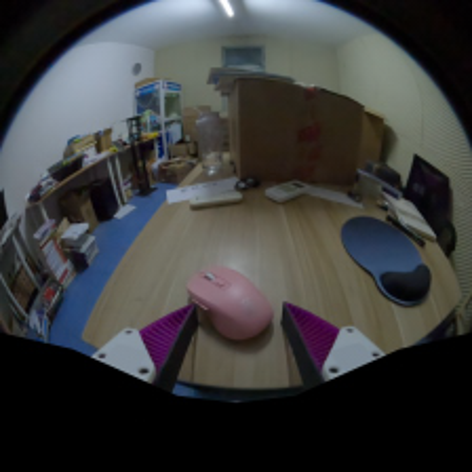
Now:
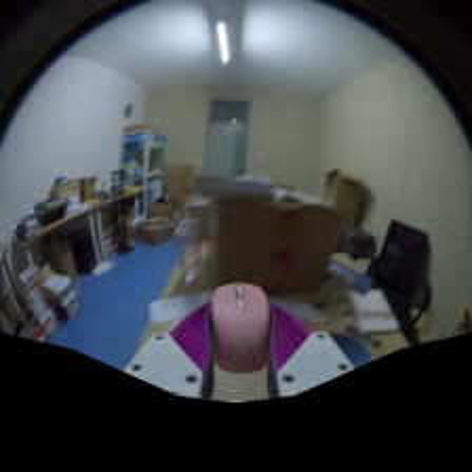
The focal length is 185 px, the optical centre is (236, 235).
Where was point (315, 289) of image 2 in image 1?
[347, 184]
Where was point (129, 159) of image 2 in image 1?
[144, 108]
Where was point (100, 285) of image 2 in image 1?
[121, 227]
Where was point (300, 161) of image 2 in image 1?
hidden
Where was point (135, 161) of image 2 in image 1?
[151, 109]
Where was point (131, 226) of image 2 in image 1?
[152, 168]
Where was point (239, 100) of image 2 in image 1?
[251, 46]
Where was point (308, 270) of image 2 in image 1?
[338, 158]
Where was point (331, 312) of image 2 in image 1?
[368, 203]
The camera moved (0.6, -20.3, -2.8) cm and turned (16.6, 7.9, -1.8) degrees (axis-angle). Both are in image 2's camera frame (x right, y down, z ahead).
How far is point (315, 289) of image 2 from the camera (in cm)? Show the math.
Same point in image 1: (347, 184)
Lens distortion: too large to triangulate
Depth by eye ≈ 63.8 cm
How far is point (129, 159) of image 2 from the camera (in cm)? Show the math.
Same point in image 1: (144, 108)
Lens distortion: too large to triangulate
Depth by eye ≈ 281.9 cm
